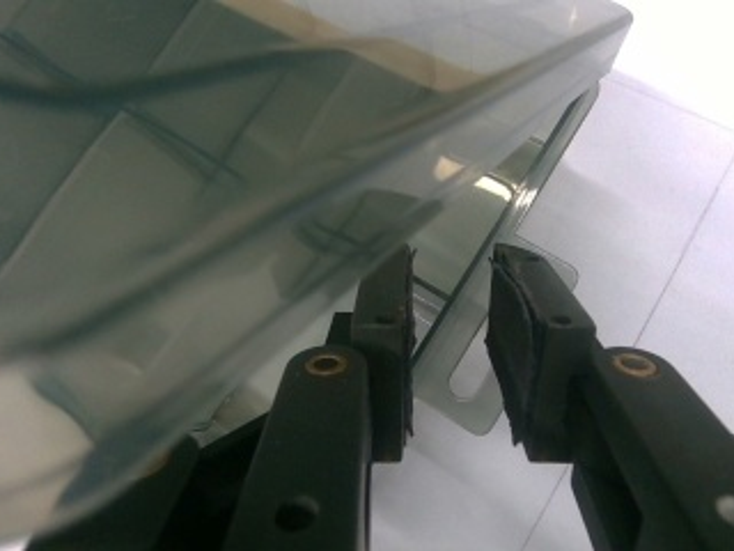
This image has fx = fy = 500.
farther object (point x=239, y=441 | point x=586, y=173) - point x=586, y=173
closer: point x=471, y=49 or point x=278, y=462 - point x=278, y=462
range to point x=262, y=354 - 6 in
